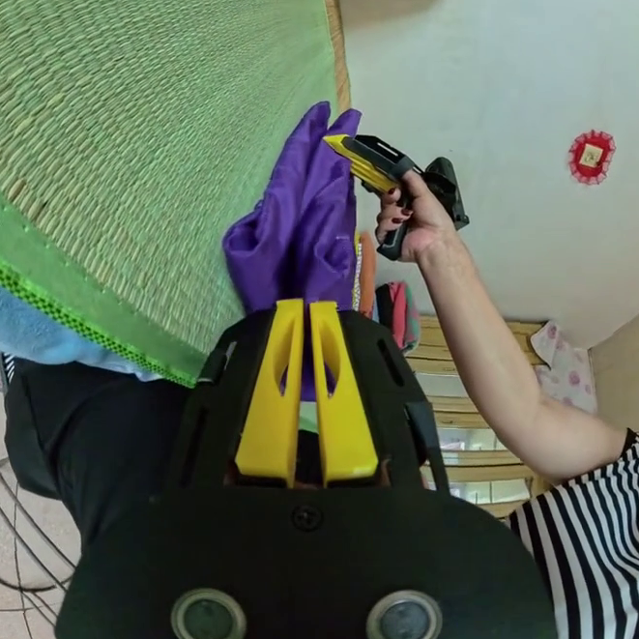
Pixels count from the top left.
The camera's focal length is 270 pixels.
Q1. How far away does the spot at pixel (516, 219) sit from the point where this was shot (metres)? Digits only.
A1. 1.006

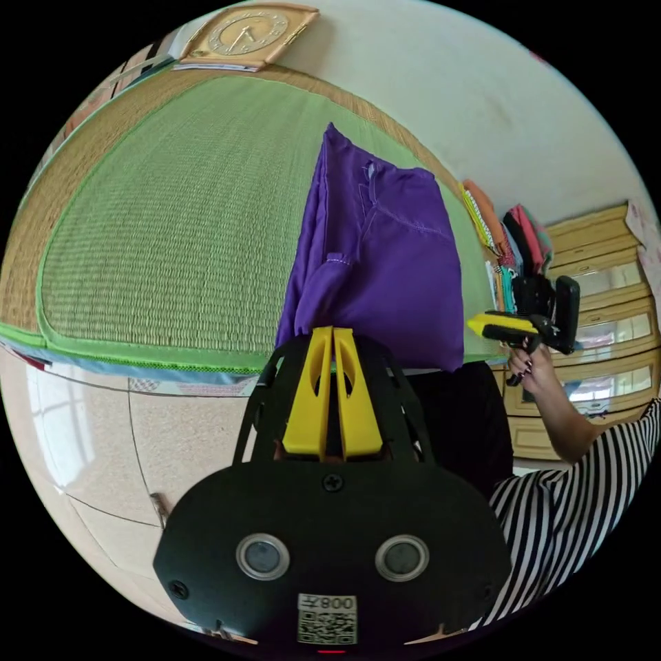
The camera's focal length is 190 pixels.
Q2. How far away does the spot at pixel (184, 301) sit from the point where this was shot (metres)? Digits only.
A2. 0.128

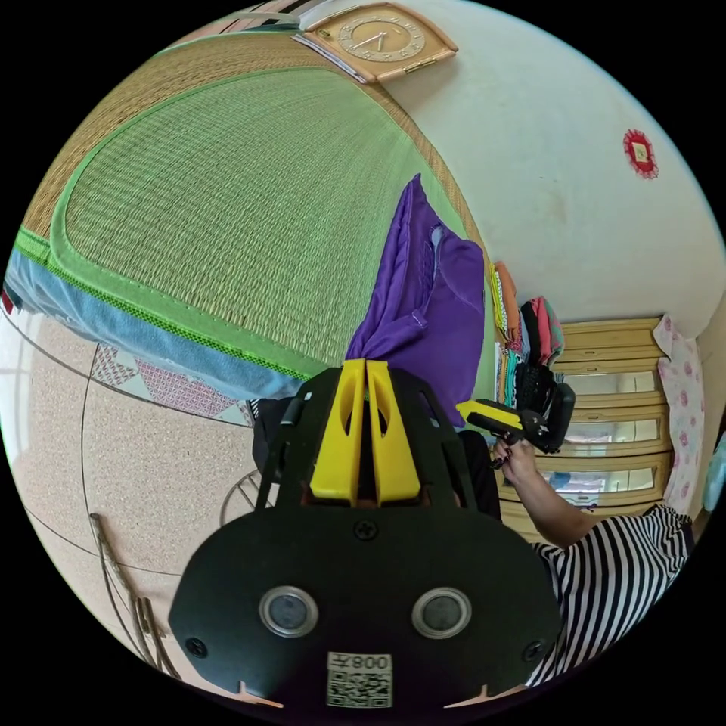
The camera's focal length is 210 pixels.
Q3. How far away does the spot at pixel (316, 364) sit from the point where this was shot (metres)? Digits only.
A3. 0.159

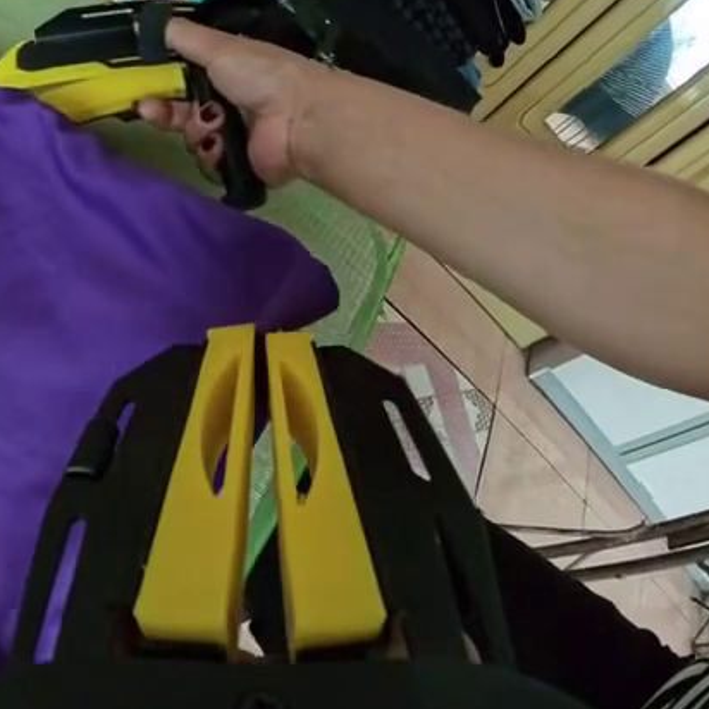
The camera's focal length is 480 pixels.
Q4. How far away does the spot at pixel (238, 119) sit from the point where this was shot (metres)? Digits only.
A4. 0.231

